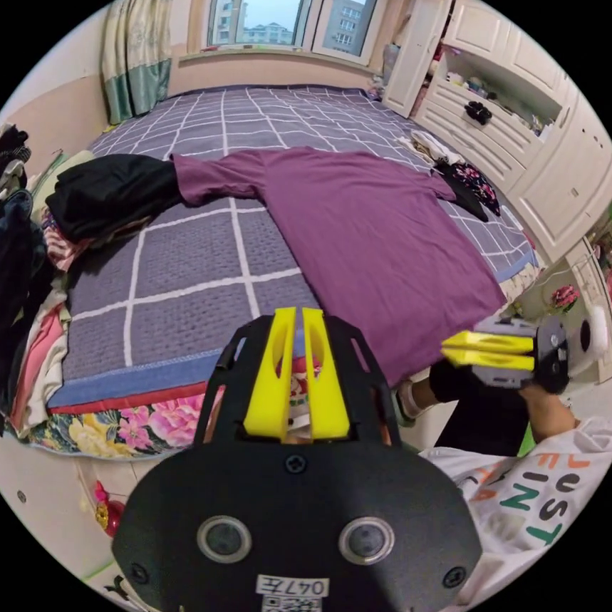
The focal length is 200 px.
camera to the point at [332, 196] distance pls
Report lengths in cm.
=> about 43.6 cm
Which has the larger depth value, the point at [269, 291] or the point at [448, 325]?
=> the point at [448, 325]
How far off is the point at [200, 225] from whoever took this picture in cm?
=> about 32.7 cm
